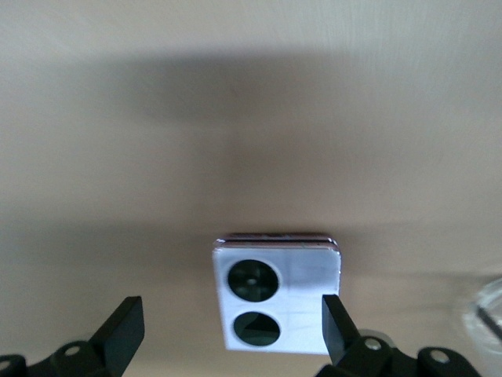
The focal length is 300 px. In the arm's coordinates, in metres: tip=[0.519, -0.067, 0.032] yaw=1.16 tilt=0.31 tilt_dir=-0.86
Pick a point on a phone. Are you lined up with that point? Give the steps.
Phone: pixel (274, 276)
Going straight down, the gripper lands at: (239, 273)
Gap right in the image ≈ 0.022 m
Gap up in the image ≈ 0.000 m
Image right, in the arm's axes = (cos(yaw), sin(yaw)) = (cos(1.16), sin(1.16)) = (0.399, 0.917)
Image up, in the arm's axes = (-sin(yaw), cos(yaw)) = (-0.917, 0.399)
Move = gap right × image right + gap up × image up = 0.022 × (0.399, 0.917) + 0.000 × (-0.917, 0.399) = (0.009, 0.020) m
New position = tip + move = (0.519, -0.067) + (0.009, 0.020) = (0.528, -0.047) m
Distance to move = √(0.009² + 0.020²) = 0.022 m
Lined up (within 0.02 m)? 0.022 ≥ 0.02, so no
